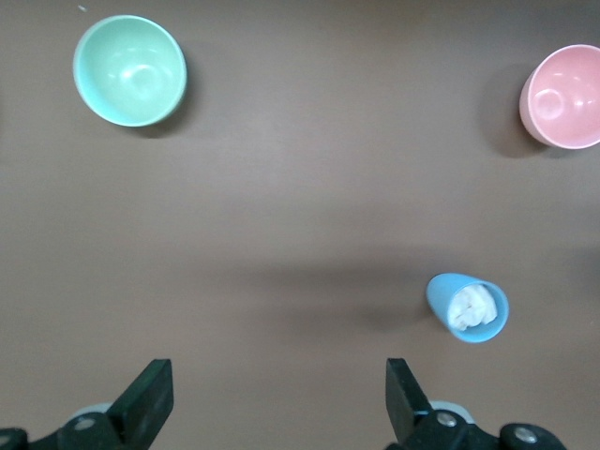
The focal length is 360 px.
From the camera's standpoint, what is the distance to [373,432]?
0.568 meters

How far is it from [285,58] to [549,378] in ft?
2.083

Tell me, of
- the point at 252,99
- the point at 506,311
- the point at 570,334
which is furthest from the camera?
the point at 570,334

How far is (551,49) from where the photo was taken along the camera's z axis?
1.710 ft

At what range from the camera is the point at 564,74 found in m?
0.503

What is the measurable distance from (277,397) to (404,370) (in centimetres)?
47.6

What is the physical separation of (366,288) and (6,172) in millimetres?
546

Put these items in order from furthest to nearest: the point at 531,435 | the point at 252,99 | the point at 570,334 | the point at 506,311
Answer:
the point at 570,334
the point at 252,99
the point at 506,311
the point at 531,435

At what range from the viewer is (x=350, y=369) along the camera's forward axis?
1.828 ft

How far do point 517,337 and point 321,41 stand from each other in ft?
1.757

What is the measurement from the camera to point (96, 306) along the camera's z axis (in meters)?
0.535

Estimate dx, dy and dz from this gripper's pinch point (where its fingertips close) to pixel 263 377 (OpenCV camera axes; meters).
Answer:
(-0.049, 0.164, 0.389)

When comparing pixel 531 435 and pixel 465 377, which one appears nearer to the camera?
pixel 531 435

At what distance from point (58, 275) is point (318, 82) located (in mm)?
471

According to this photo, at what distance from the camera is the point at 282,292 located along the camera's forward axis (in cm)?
54.2

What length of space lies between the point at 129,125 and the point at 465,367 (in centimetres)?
60.1

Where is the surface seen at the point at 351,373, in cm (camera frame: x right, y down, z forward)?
(7.4, 22.2, 55.8)

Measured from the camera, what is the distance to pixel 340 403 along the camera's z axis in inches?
22.11

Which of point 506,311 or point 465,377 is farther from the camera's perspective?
point 465,377

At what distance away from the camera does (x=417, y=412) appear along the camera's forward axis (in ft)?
0.371

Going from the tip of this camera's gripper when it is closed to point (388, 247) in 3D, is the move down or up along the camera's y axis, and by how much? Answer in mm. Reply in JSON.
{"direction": "up", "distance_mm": 34}

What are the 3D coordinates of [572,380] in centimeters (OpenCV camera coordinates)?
(42.7, 23.9, 57.1)

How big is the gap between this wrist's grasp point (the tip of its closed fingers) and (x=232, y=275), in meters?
0.385

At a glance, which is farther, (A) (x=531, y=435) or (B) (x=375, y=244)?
(B) (x=375, y=244)

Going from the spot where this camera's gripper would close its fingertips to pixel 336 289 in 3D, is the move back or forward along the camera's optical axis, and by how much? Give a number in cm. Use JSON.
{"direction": "forward", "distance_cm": 38.0}

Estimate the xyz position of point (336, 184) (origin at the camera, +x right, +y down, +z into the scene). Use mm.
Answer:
(48, -65, 530)

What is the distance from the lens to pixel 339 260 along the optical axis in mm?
541
